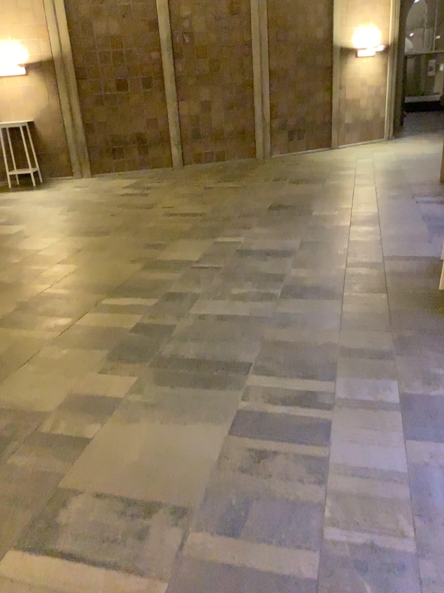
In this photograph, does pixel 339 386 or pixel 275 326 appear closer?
pixel 339 386

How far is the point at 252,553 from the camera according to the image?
163cm

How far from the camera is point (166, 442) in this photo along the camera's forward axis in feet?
7.19

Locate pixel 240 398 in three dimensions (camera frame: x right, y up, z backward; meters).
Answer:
(0.10, -0.55, -2.48)

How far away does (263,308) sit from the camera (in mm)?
3486

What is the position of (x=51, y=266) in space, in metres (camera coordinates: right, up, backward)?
(-1.63, 0.23, -4.70)

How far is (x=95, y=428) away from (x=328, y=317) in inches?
66.4

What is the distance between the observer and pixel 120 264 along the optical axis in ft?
15.1

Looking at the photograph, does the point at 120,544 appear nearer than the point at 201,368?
Yes

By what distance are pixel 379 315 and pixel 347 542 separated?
1.86 metres

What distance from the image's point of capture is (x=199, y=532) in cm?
172

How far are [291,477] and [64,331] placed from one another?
1.99 m

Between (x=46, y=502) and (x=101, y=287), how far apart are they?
237 centimetres

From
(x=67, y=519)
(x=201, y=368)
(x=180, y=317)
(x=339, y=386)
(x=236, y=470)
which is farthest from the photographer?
(x=180, y=317)

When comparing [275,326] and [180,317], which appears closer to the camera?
[275,326]

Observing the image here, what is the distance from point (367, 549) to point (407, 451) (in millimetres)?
539

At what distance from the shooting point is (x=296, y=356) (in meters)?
2.83

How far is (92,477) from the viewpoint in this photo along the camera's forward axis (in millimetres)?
2014

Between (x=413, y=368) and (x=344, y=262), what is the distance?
1742mm

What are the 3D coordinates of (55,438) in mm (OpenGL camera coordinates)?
(-762, -679, -2264)

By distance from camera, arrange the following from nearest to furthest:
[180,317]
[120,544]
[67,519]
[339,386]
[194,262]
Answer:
1. [120,544]
2. [67,519]
3. [339,386]
4. [180,317]
5. [194,262]

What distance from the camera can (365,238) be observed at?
4.82 meters

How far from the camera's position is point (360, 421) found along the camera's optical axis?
7.35 ft
